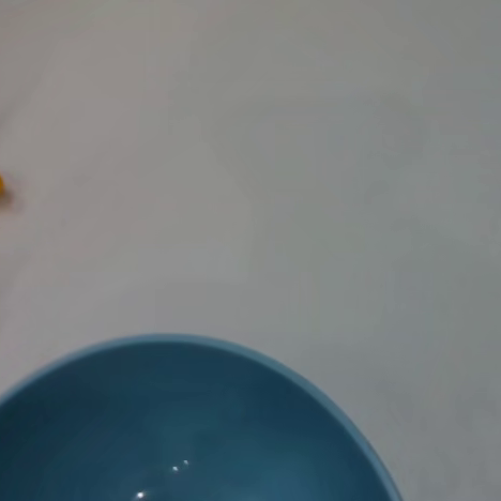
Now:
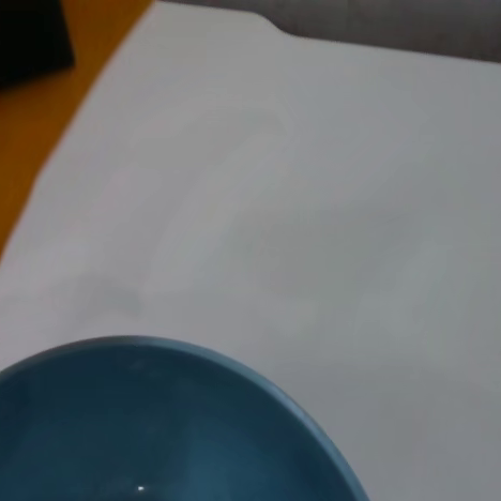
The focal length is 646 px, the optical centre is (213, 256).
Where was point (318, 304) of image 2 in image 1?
[244, 176]
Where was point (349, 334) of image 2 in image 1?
[274, 206]
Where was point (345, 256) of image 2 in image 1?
[275, 125]
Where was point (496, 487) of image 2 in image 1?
[412, 354]
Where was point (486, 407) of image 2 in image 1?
[409, 275]
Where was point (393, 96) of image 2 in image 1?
out of view
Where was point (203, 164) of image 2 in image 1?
[130, 28]
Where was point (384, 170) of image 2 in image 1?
[324, 31]
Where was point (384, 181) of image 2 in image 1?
[323, 43]
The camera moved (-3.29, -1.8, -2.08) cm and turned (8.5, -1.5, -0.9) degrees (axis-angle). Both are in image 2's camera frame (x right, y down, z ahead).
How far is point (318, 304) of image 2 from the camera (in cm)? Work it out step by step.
In image 1: (244, 176)
Lens distortion: small
Without the rotation = (244, 176) rotated by (-8.5, 1.5, 0.9) degrees = (261, 273)
Shift in x = 261 − 318 = -57 px
Pixels from centre = 261 − 213 = 48 px
Depth = (focal length × move right − pixels from centre × move ahead) ÷ shift = (646 × (-3.29) − 48 × (-2.08)) ÷ (-57) = (-2125.34 − (-99.84)) ÷ (-57) = -2025.5 ÷ (-57) = 35.5 cm
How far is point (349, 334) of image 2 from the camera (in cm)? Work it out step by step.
In image 1: (274, 206)
Lens distortion: small
Without the rotation = (274, 206) rotated by (-8.5, 1.5, 0.9) degrees = (291, 303)
Shift in x = 291 − 349 = -58 px
Pixels from centre = 291 − 213 = 78 px
Depth = (focal length × move right − pixels from centre × move ahead) ÷ shift = (646 × (-3.29) − 78 × (-2.08)) ÷ (-58) = (-2125.34 − (-162.24)) ÷ (-58) = -1963.1 ÷ (-58) = 33.8 cm
